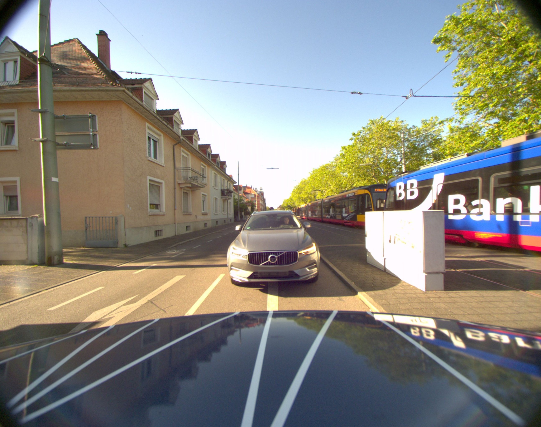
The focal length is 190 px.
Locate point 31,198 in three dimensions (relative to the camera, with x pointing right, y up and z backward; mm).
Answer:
(-11691, 821, -9252)

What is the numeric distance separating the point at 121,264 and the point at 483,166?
42.2 feet

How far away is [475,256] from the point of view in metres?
6.06

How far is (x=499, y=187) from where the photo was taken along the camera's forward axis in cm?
569

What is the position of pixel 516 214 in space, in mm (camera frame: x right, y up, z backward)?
(6887, 34, -5334)

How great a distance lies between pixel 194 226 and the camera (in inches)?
682

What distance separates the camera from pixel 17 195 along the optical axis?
9.29 metres

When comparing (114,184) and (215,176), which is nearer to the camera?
(114,184)

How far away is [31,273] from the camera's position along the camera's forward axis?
5510 mm

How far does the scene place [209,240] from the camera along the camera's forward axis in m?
13.0

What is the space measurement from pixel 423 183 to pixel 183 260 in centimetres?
1064

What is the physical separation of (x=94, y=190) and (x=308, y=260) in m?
11.0

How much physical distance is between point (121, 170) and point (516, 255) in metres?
16.0

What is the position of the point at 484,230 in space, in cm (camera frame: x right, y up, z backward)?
(688, -46, -613)

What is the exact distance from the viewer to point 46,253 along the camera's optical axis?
18.9ft

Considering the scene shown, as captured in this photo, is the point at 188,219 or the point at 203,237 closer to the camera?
the point at 203,237

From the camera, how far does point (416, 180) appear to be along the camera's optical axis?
8.73 meters

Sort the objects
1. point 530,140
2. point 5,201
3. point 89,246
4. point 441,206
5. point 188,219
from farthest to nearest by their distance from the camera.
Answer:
point 188,219
point 5,201
point 89,246
point 441,206
point 530,140

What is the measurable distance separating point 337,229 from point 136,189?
15.1m

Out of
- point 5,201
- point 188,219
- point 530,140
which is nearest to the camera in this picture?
point 530,140

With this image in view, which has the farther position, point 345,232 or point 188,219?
point 188,219

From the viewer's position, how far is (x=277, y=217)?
556 centimetres

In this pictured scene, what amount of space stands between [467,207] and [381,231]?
486cm
